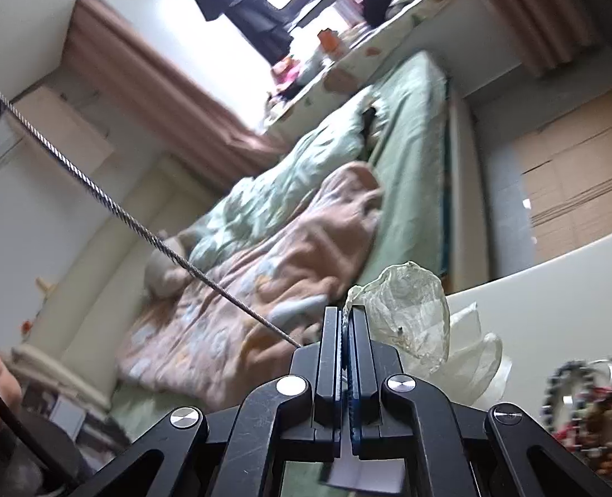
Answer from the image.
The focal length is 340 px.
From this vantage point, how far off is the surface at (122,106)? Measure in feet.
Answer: about 7.0ft
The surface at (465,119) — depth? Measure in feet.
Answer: about 4.1ft
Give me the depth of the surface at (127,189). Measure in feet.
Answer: about 7.5ft
